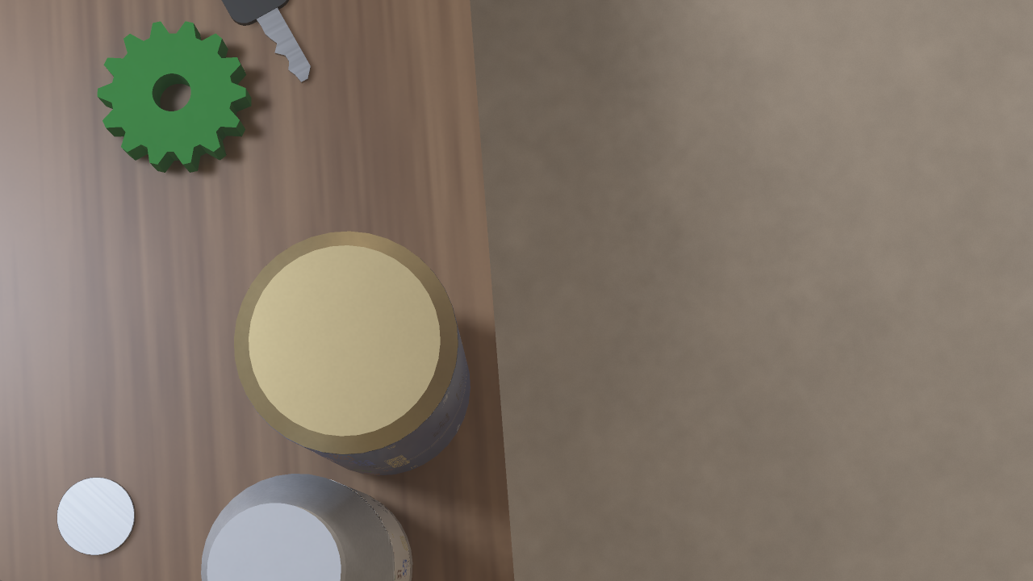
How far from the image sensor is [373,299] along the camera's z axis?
47.2 cm

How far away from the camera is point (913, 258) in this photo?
1.425 m

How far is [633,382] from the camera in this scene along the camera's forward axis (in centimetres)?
141.4

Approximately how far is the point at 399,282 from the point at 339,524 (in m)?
0.059

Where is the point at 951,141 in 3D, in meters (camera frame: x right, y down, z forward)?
(0.311, -0.107, 1.436)

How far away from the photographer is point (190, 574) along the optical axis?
596 millimetres

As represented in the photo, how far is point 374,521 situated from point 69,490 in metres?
0.143

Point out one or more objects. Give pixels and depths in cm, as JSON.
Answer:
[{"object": "gear", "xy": [164, 71], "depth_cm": 60.3}]

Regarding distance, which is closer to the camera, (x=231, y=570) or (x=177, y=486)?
(x=231, y=570)

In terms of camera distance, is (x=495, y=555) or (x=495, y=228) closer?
(x=495, y=555)

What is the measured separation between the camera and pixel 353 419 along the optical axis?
0.468m

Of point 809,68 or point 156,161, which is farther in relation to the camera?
point 809,68

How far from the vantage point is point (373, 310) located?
471mm

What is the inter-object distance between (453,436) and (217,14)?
0.150m

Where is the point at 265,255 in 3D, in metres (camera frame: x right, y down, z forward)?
(-0.076, -0.011, 0.609)

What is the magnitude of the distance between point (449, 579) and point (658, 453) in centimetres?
82.0

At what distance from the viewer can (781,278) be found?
142.3cm

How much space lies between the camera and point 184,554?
0.597 m
